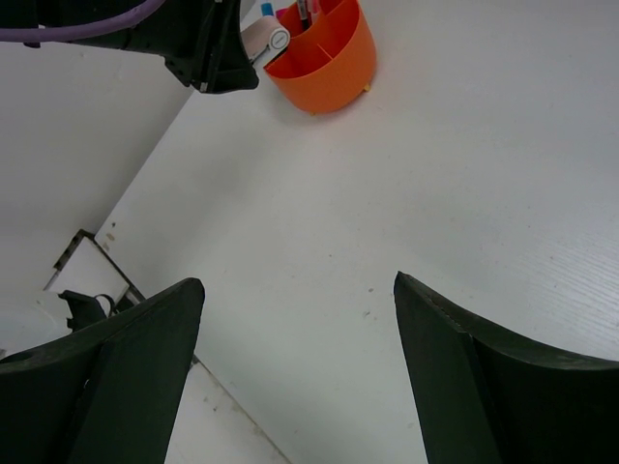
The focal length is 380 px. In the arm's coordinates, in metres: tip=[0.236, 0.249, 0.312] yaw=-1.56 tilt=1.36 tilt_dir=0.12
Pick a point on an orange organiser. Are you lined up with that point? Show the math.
Orange organiser: pixel (325, 68)
Spot straight below the gripper: (436, 366)
Offset right in the image: about -0.060 m
Offset up in the image: about 0.341 m
Image right, in the arm's axes = (cos(yaw), sin(yaw)) = (cos(-1.56), sin(-1.56)) = (0.011, -1.000)
Image up, in the arm's axes = (-sin(yaw), cos(yaw)) = (1.000, 0.011)
Move = offset right * image right + offset up * image up = -0.060 * (0.011, -1.000) + 0.341 * (1.000, 0.011) = (0.340, 0.064) m
Goal = tip + move = (0.236, 0.249) + (0.340, 0.064) = (0.576, 0.313) m
Distance to move = sqrt(0.340^2 + 0.064^2) = 0.346 m
Lined up (within 0.02 m)? 0.346 >= 0.02, so no
